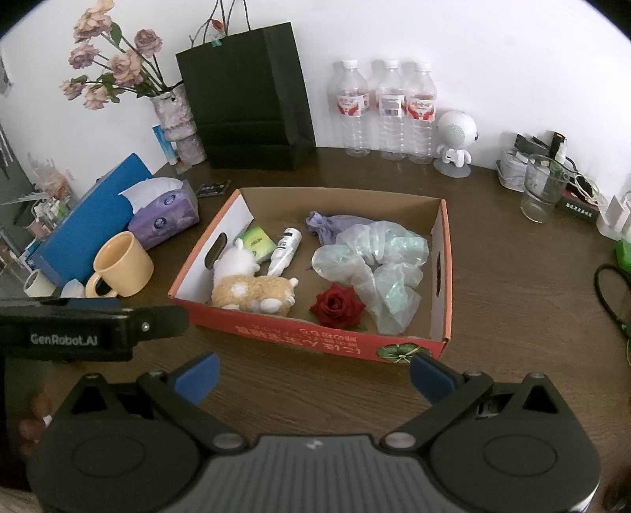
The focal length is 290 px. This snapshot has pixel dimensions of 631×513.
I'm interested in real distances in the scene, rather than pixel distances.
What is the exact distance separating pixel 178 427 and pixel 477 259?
439 mm

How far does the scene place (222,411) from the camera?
31.3 cm

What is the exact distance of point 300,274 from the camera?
0.417 m

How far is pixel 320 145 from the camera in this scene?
66.8 centimetres

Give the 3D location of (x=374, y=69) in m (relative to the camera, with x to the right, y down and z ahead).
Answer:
(0.118, -0.436, 0.467)

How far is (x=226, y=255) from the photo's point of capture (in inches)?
15.35

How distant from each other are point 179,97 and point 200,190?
25.7 cm

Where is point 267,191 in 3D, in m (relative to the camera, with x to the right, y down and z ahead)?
(-0.078, -0.152, 0.453)

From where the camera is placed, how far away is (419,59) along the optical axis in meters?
0.418

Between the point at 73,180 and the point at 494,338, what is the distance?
6.800 feet

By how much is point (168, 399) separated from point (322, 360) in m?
0.279

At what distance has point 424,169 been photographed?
21.79 inches

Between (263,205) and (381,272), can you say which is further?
(263,205)

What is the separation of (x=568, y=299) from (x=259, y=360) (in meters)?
0.458

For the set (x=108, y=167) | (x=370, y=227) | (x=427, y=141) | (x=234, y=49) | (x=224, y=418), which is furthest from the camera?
(x=108, y=167)

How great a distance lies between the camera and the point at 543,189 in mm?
370

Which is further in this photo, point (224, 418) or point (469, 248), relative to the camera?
point (469, 248)

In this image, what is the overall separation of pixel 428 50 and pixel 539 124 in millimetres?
272

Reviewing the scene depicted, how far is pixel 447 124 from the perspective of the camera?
458 mm

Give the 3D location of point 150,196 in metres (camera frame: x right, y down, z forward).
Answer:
(-0.321, -0.173, 0.486)

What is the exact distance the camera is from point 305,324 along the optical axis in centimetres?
29.0

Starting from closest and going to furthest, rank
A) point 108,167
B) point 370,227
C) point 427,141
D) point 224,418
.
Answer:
point 224,418
point 370,227
point 427,141
point 108,167
